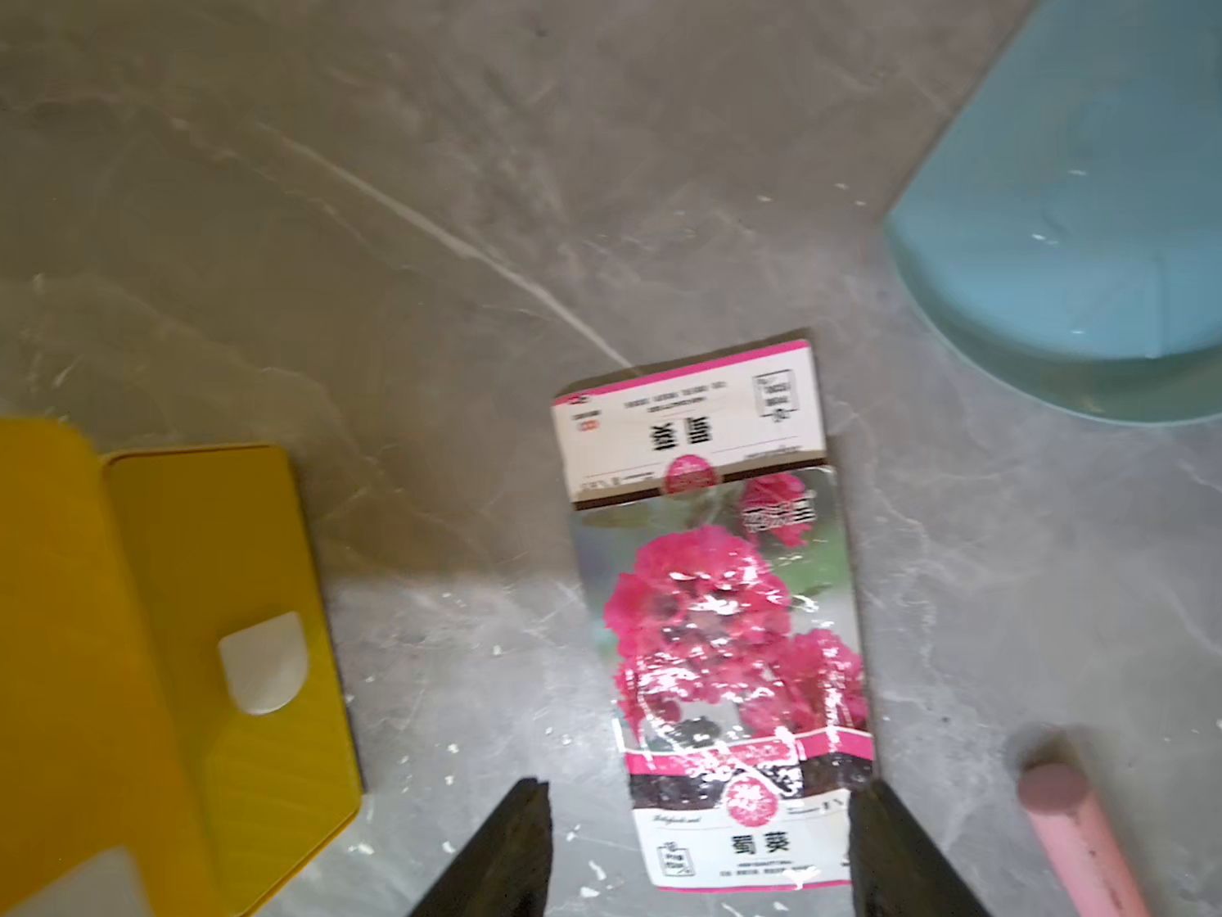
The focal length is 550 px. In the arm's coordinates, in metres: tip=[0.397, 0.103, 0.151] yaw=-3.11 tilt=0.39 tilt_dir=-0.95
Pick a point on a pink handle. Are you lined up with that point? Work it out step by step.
Pink handle: pixel (1058, 800)
Going straight down, the gripper lands at: (764, 577)
Gap right in the image: about 0.110 m
Gap up in the image: about -0.069 m
Image right, in the arm's axes = (cos(yaw), sin(yaw)) = (cos(-3.11), sin(-3.11)) = (-1.000, -0.032)
Image up, in the arm's axes = (-sin(yaw), cos(yaw)) = (0.032, -1.000)
Move = gap right * image right + gap up * image up = 0.110 * (-1.000, -0.032) + (-0.069) * (0.032, -1.000) = (-0.112, 0.065) m
New position = tip + move = (0.397, 0.103) + (-0.112, 0.065) = (0.285, 0.168) m
Distance to move = sqrt((-0.112)^2 + 0.065^2) = 0.129 m
Lined up (within 0.02 m)? 0.129 >= 0.02, so no
